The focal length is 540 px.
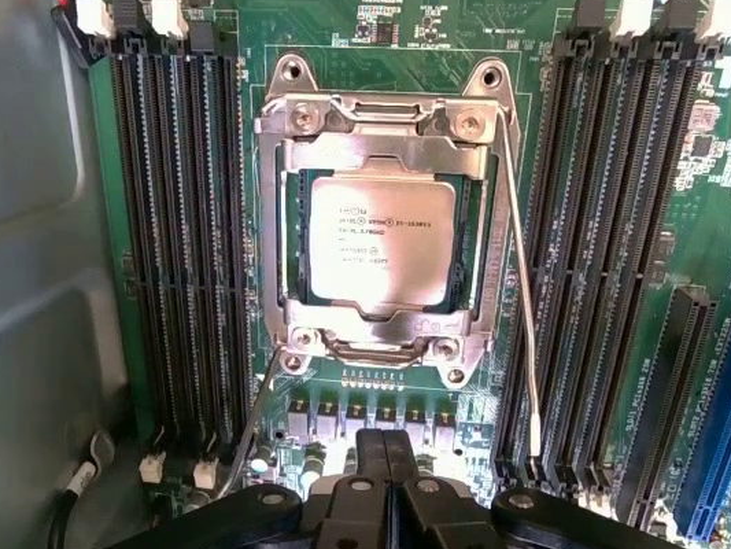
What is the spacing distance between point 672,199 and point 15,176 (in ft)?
0.60

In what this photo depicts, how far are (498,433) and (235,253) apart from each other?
11.0cm

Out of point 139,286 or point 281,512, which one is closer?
point 281,512

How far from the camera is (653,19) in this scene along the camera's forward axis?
0.14 metres

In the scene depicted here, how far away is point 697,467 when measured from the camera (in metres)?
0.19

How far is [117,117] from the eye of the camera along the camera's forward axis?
16.1 cm

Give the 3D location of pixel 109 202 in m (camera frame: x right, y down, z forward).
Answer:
(-0.084, -0.024, 0.174)

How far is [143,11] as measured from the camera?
5.55 inches

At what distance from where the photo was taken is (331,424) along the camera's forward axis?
0.625 feet

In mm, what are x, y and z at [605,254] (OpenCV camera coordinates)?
(72, -6, 165)

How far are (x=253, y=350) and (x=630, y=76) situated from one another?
0.468 ft

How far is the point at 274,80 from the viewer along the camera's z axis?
0.518ft

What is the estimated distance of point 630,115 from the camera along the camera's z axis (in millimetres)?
152

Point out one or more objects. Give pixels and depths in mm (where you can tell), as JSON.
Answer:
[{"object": "green motherboard", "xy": [381, 24], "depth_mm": 152}, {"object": "thin wire lever", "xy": [523, 276]}, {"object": "cpu", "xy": [381, 240], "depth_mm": 164}]

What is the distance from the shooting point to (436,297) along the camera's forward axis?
0.17 metres

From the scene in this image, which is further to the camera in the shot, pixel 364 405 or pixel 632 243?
pixel 364 405

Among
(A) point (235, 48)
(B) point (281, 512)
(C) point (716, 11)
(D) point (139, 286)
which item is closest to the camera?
(B) point (281, 512)

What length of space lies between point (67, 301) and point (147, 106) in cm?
6.6
